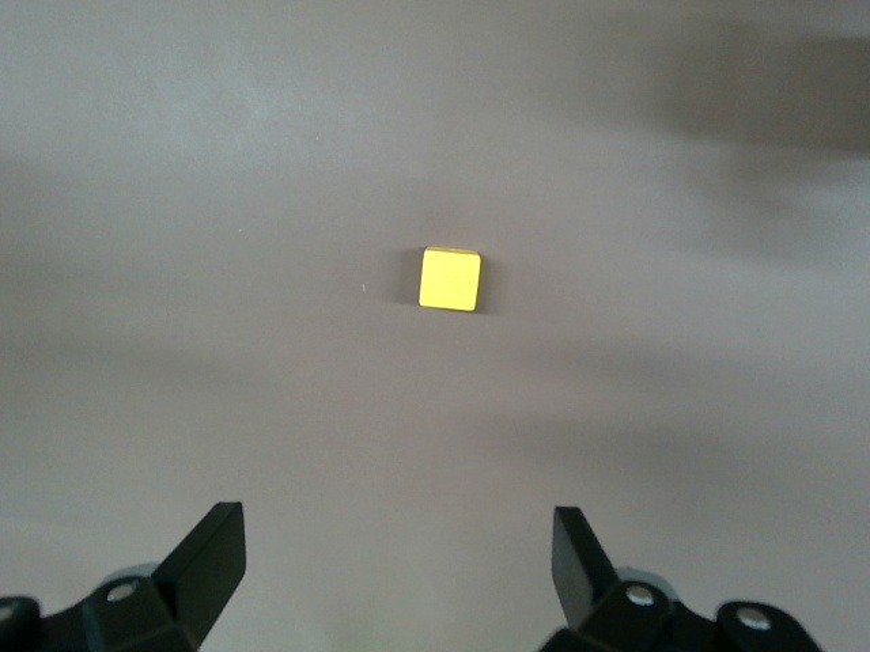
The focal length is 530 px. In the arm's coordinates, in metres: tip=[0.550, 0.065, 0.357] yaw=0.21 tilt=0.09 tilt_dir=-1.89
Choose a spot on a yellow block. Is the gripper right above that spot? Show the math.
Yellow block: pixel (451, 270)
Spot straight below the gripper: (439, 319)
Error right in the image: about 0.013 m
Error up in the image: about 0.051 m
Image right, in the arm's axes = (cos(yaw), sin(yaw)) = (cos(0.21), sin(0.21)) = (0.978, 0.208)
Image up, in the arm's axes = (-sin(yaw), cos(yaw)) = (-0.208, 0.978)
Move = error right * image right + error up * image up = 0.013 * (0.978, 0.208) + 0.051 * (-0.208, 0.978) = (0.002, 0.053) m
Target = tip + move = (0.550, 0.065) + (0.002, 0.053) = (0.552, 0.118) m
Distance to move = sqrt(0.002^2 + 0.053^2) = 0.053 m
Lined up (within 0.02 m)? 0.053 >= 0.02, so no
